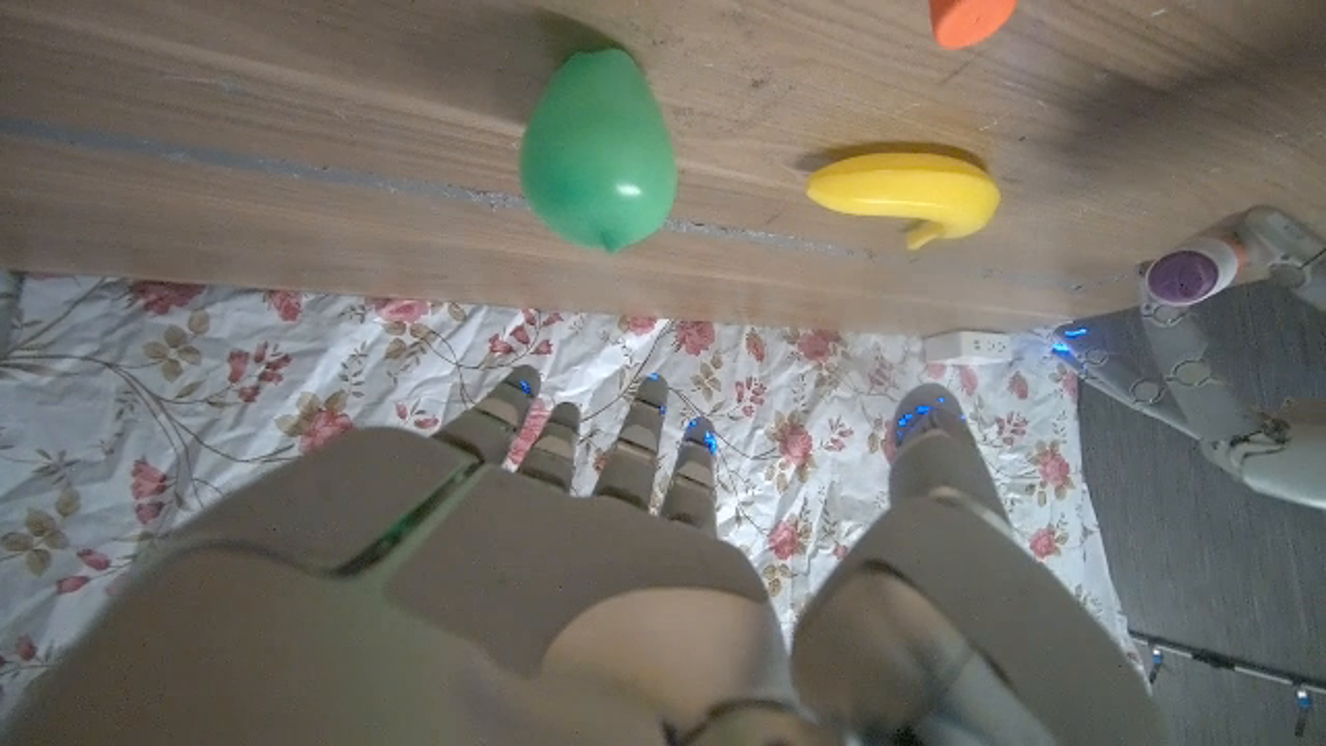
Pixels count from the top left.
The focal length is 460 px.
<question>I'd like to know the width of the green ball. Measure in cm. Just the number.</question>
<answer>6.4</answer>
